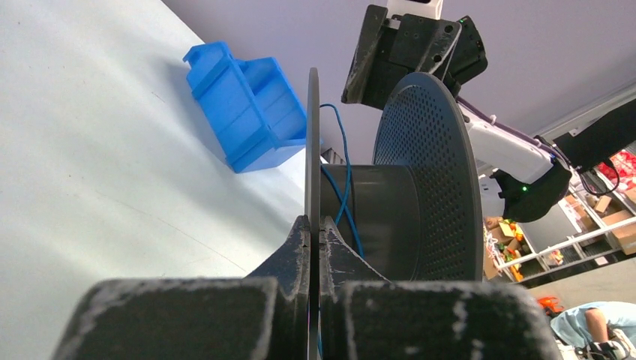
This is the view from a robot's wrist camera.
1. What's the distance to the surface at (550,259) from the camera position? Round it. Write numbers in words.
three hundred seventy-seven centimetres
2. Which of the surface at (64,310) and the surface at (426,175) is at the front, depth-wise?
the surface at (426,175)
3. What is the true 3D distance from the surface at (426,175) to the surface at (436,247)? Round it. Write numbers in words.
four centimetres
4. Out of the surface at (579,336) and the surface at (605,139), which one is the farther away?
the surface at (579,336)
5. What distance separates the surface at (434,241) from the camera? Round it. Write numbers in words.
sixteen centimetres
